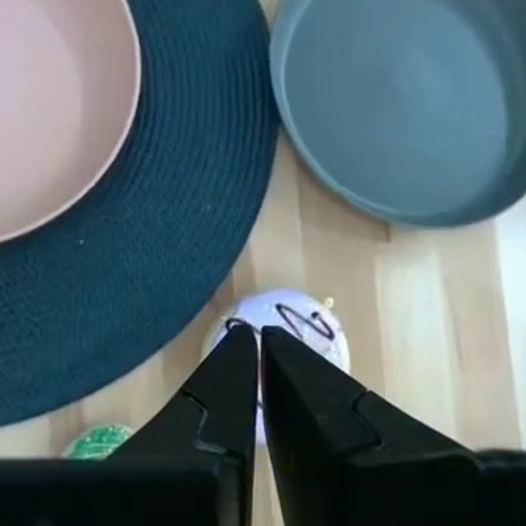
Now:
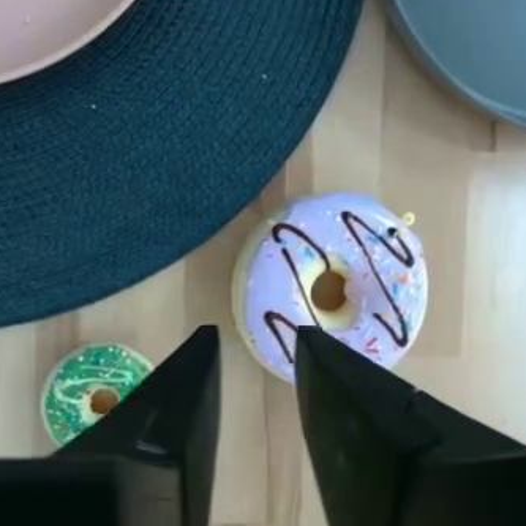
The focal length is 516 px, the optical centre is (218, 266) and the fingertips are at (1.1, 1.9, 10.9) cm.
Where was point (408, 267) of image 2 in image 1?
[330, 340]
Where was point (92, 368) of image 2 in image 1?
[97, 446]
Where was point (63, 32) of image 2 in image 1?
[59, 193]
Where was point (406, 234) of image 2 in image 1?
[327, 315]
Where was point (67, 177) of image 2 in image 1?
[64, 298]
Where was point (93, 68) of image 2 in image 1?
[79, 214]
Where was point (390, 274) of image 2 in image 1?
[318, 346]
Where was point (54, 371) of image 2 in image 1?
[67, 451]
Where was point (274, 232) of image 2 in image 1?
[226, 325]
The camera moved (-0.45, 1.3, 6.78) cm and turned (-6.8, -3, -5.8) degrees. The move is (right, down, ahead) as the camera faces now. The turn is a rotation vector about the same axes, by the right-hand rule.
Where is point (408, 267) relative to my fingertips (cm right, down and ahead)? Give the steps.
In image 1: (330, 340)
Lens distortion: small
With the camera's turn undone = (330, 340) rotated by (6.8, 3, 5.8) degrees = (352, 291)
Parallax in x = 352 − 408 = -56 px
Pixels from centre = 352 − 218 = 134 px
Depth = (focal length × move right − pixels from centre × move ahead) ÷ parallax = (516 × (-0.45) − 134 × 6.78) ÷ (-56) = (-232.2 − 908.52) ÷ (-56) = -1140.72 ÷ (-56) = 20.4 cm
Right of the camera = (x − centre x) × depth ÷ focal length = (408 − 218) × 20.4 ÷ 516 = 7.5 cm
Down from the camera = (y − centre y) × depth ÷ focal length = (267 − 266) × 20.4 ÷ 516 = 0.0 cm
Offset = (right, down, depth) − fingertips = (7.5, 0.0, 20.4) − (1.1, 1.9, 10.9) = (6.4, -1.9, 9.5) cm
If I closed now, would that point be between the fingertips? no
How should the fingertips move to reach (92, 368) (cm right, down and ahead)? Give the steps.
In image 1: (97, 446)
Lens distortion: small
With the camera's turn undone = (97, 446) rotated by (6.8, 3, 5.8) degrees = (115, 367)
Parallax in x = 115 − 92 = 23 px
Pixels from centre = 115 − 218 = -103 px
Depth = (focal length × move right − pixels from centre × move ahead) ÷ parallax = (516 × (-0.45) − (-103) × 6.78) ÷ 23 = (-232.2 − (-698.34)) ÷ 23 = 466.14 ÷ 23 = 20.3 cm
Right of the camera = (x − centre x) × depth ÷ focal length = (92 − 218) × 20.3 ÷ 516 = -5.0 cm
Down from the camera = (y − centre y) × depth ÷ focal length = (368 − 266) × 20.3 ÷ 516 = 4.0 cm
Offset = (right, down, depth) − fingertips = (-5.0, 4.0, 20.3) − (1.1, 1.9, 10.9) = (-6.1, 2.1, 9.4) cm
If I closed now, would that point be between the fingertips? no
